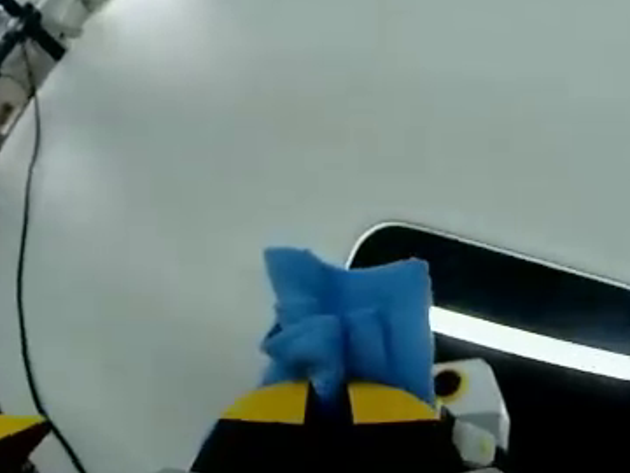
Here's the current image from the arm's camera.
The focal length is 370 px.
- camera range gap the surface at 408,63 over the surface at 396,188: 3cm
- the surface at 371,162 depth: 17cm
- lens-to-surface at 200,21 distance: 30cm
